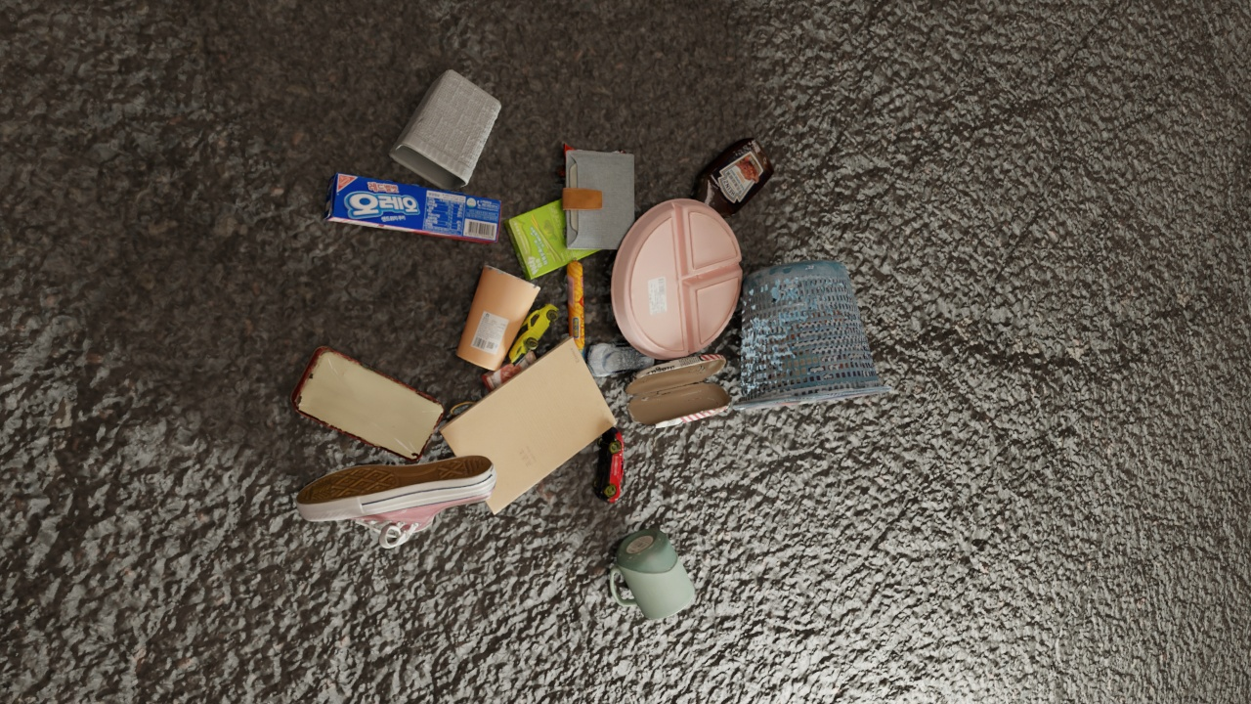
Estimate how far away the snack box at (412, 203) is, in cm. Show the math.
Edge pixels: (327, 195), (500, 221)
Real size ~ 21.5 cm
Size in the image = sqrt((500 - 327)**2 + (221 - 195)**2) = 175 px
Focal length ~ 900 px
Distance from the camera = focal length * real size / size in the image = 900 * 21.5 / 175 = 110.6 cm
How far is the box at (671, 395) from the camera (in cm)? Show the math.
Edge pixels: (628, 412), (726, 391)
Real size ~ 14.3 cm
Size in the image = sqrt((726 - 628)**2 + (412 - 391)**2) = 100 px
Distance from the camera = focal length * real size / size in the image = 900 * 14.3 / 100 = 128.7 cm
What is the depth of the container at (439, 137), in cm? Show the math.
Edge pixels: (478, 86), (421, 177)
Real size ~ 13.2 cm
Size in the image = sqrt((478 - 421)**2 + (177 - 86)**2) = 107 px
Distance from the camera = focal length * real size / size in the image = 900 * 13.2 / 107 = 111.0 cm
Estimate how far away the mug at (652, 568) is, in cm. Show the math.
Edge pixels: (628, 534), (668, 617)
Real size ~ 13.1 cm
Size in the image = sqrt((668 - 628)**2 + (617 - 534)**2) = 92 px
Distance from the camera = focal length * real size / size in the image = 900 * 13.1 / 92 = 128.2 cm
